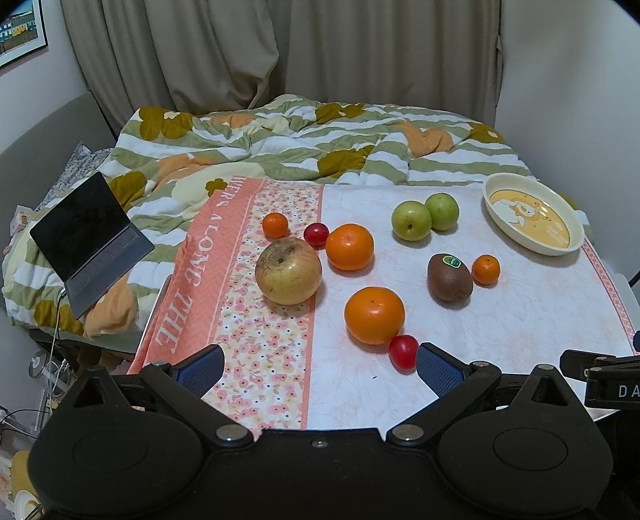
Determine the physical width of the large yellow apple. 7.0 cm
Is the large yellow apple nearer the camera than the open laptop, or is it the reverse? The large yellow apple
